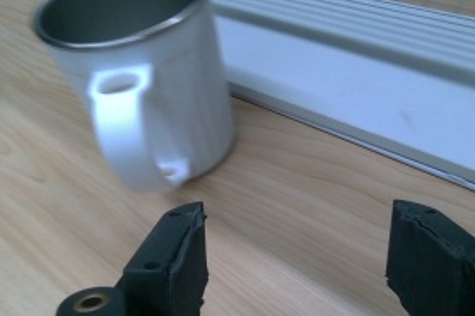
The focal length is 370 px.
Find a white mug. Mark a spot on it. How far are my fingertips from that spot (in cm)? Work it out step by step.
Where the fingertips would meet: at (295, 222), depth ≈ 11.2 cm
White mug: at (132, 43), depth ≈ 15.8 cm
Ahead = object depth − fingertip depth = 15.8 − 11.2 = 4.6 cm
Right of the fingertips ≈ -6.6 cm
Down from the fingertips ≈ -7.4 cm
Total distance = √(ahead² + right² + down²) = √(4.6² + (-6.6)² + (-7.4)²) = 10.9 cm
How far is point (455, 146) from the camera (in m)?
0.220
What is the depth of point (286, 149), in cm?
24.9
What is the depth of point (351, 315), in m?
0.182
